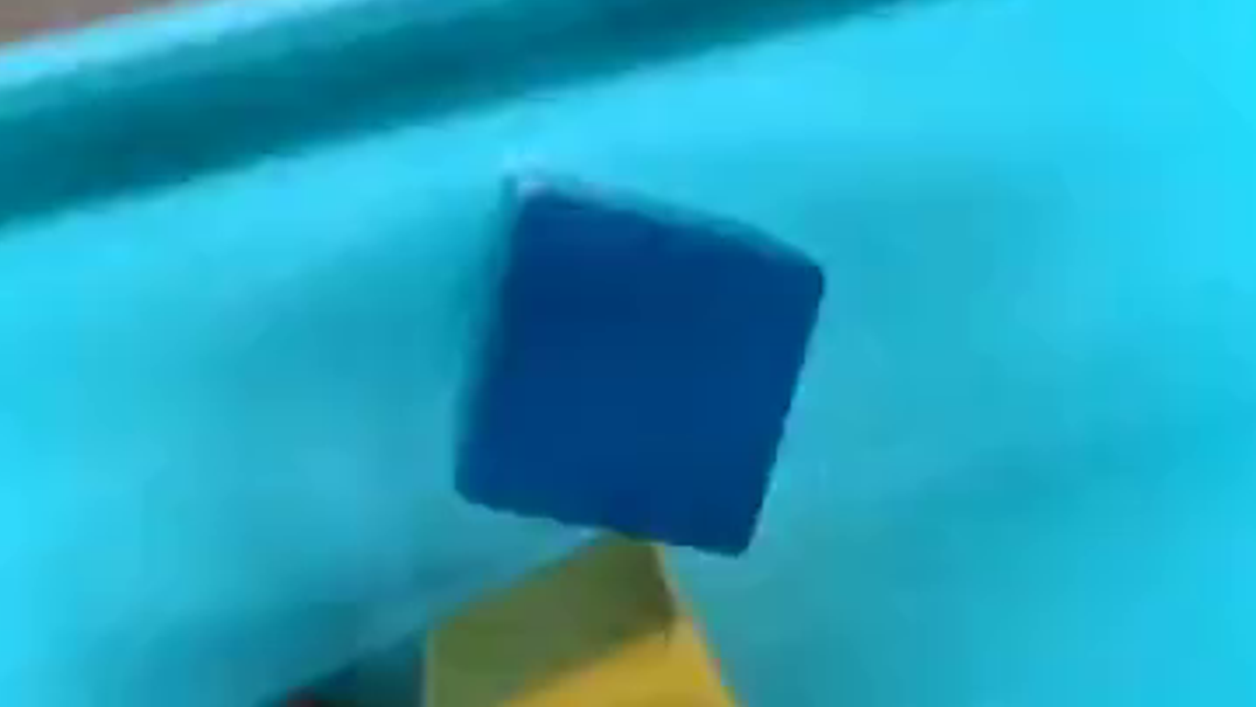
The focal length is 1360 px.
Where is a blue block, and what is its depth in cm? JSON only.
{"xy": [634, 365], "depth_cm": 20.9}
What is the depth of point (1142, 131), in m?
0.256
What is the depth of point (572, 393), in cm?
20.9
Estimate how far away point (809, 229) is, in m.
0.255
